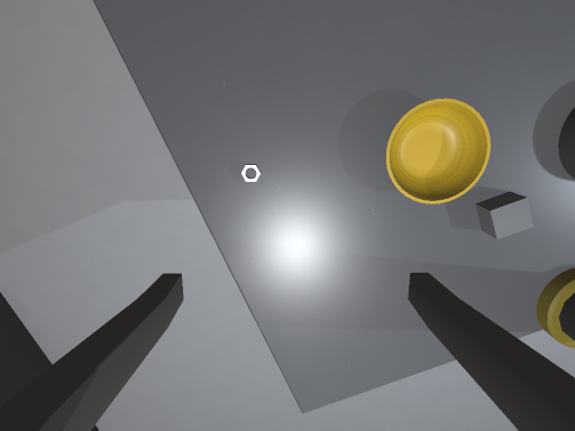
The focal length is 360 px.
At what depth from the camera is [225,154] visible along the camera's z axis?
0.35 metres

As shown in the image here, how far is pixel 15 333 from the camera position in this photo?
1.22 m

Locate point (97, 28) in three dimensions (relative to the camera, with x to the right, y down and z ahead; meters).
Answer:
(-0.534, -0.524, 1.013)

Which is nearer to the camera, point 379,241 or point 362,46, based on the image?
point 362,46

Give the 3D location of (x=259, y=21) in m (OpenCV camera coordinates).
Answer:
(-0.024, -0.169, 0.314)

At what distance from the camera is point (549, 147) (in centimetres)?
34.9

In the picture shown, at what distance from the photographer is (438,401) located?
1.39 m

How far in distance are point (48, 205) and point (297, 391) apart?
3.568 ft

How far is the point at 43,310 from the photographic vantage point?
1254 mm

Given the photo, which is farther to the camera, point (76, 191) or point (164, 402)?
point (164, 402)

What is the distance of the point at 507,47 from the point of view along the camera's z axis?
323mm

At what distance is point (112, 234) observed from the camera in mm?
1181

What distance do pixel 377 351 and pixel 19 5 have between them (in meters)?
1.26

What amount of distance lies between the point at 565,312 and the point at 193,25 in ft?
1.50

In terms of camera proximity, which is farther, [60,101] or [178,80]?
[60,101]

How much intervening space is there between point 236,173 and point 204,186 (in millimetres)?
34

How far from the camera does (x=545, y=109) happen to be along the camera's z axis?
33.9 centimetres
